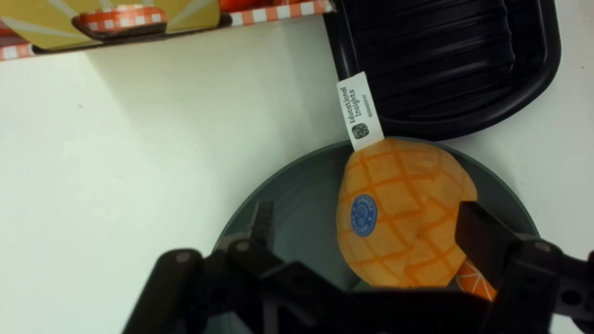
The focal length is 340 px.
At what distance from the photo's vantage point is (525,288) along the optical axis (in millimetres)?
87

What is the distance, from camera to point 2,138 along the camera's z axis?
23.8cm

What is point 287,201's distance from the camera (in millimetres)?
243

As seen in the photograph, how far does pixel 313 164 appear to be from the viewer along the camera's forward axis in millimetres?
229

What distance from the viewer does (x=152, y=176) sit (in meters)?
0.25

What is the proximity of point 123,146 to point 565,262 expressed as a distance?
25.6 cm

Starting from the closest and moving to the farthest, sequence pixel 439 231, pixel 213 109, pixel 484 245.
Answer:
pixel 484 245
pixel 439 231
pixel 213 109

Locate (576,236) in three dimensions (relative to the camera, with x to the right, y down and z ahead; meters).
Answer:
(0.227, 0.056, 0.278)

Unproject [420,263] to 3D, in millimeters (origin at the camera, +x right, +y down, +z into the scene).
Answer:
(63, 49, 175)

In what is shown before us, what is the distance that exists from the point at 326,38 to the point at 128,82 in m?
0.14

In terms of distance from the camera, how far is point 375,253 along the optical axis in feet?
0.60

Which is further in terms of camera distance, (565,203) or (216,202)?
(565,203)

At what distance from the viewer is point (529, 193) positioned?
0.27 metres

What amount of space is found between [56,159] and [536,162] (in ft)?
1.18

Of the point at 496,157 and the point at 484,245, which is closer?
the point at 484,245

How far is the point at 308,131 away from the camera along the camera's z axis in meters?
0.25

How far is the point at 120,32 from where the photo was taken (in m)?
0.15

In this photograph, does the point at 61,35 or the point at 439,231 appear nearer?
the point at 61,35

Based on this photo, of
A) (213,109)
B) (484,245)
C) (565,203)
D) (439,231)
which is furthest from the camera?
(565,203)

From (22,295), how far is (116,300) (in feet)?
0.22

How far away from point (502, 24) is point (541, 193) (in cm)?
13.5

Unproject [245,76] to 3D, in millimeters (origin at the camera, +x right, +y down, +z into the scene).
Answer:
(-38, -66, 245)

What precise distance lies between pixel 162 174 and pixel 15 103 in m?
0.11
